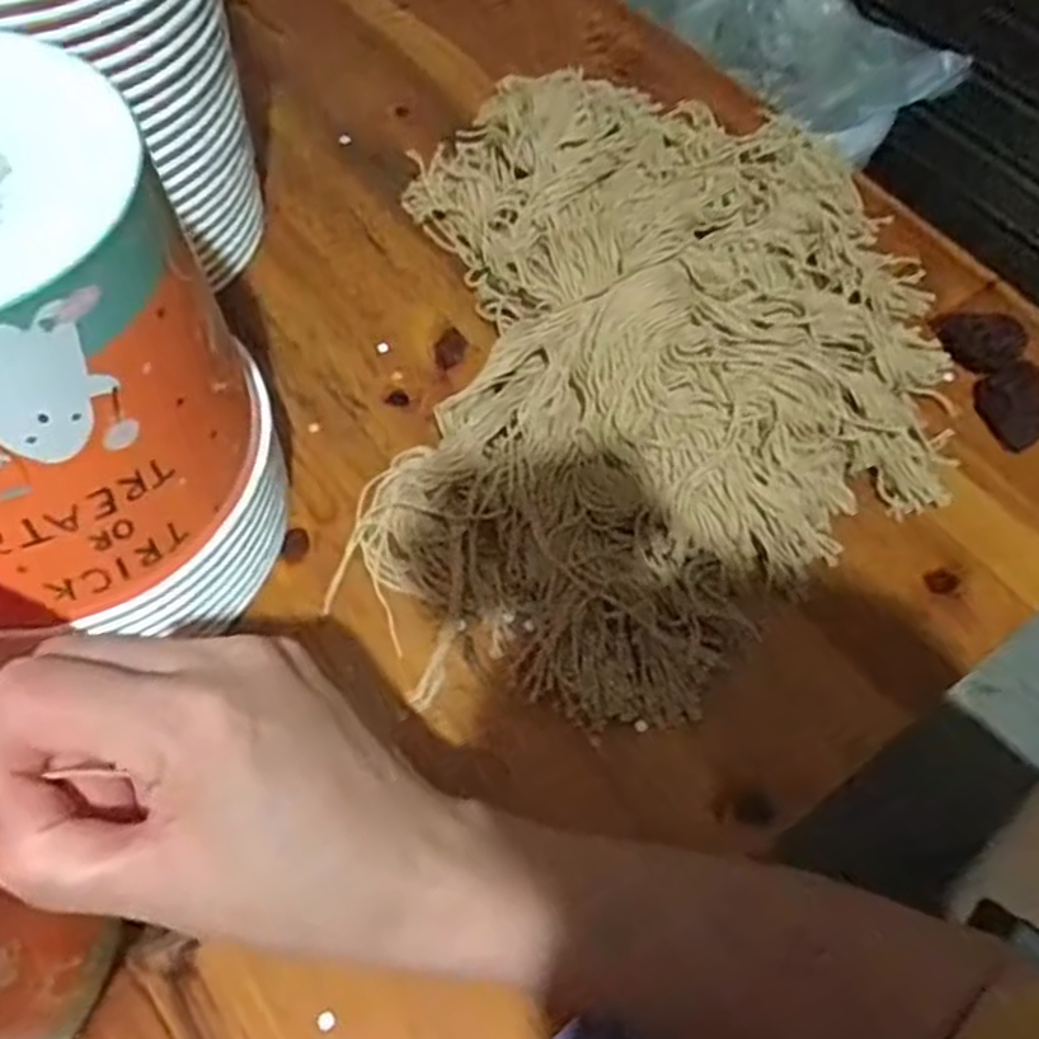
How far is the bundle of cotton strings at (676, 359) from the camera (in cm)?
45.7
